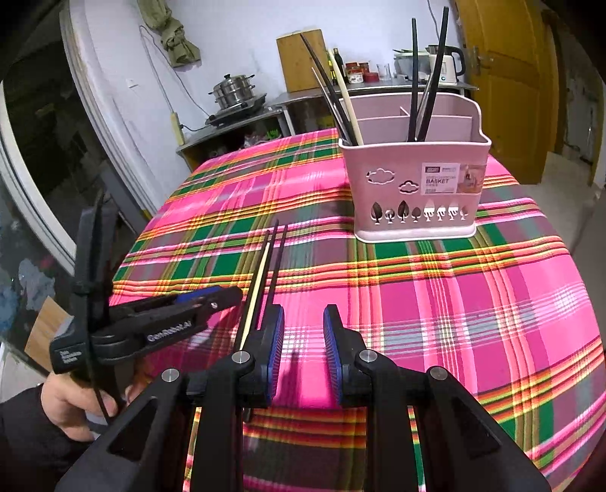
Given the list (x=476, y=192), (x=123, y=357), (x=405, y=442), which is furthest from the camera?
(x=476, y=192)

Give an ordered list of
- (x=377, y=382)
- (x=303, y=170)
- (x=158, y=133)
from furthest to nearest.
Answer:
(x=158, y=133) > (x=303, y=170) > (x=377, y=382)

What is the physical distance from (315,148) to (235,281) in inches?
13.73

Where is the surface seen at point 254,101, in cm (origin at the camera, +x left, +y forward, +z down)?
(27.5, 112.2, -88.9)

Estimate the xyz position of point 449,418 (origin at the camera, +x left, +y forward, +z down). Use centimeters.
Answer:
(-4.3, 4.5, 4.8)

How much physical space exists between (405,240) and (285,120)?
45.97 inches

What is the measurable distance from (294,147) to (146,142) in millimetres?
1093

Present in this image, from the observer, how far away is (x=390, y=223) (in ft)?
0.762

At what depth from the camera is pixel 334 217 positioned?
0.965ft

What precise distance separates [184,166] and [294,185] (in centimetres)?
133.6

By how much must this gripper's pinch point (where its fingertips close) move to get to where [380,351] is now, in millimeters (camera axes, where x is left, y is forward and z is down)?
(-62, 39, 41)

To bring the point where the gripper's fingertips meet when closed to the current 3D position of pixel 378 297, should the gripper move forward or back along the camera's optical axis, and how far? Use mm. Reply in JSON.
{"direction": "forward", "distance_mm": 72}

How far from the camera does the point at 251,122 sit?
1.125m

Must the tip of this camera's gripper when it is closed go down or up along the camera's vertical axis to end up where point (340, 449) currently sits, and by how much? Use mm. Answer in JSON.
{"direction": "down", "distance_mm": 103}

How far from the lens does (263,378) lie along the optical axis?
0.235 feet

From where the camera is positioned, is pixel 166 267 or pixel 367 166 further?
pixel 166 267

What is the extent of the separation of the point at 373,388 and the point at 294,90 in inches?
67.67

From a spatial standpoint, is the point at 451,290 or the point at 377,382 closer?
the point at 377,382

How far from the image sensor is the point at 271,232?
310 mm

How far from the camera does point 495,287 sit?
6.47 inches

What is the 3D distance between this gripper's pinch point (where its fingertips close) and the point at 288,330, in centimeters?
8.4

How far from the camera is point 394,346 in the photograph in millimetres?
168

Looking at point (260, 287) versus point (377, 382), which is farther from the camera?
point (260, 287)

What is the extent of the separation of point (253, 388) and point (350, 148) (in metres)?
0.184

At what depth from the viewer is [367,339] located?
0.178 metres

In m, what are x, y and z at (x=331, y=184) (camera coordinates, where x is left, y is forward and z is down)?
(-0.046, 0.350, -0.109)

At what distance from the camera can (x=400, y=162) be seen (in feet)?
0.586
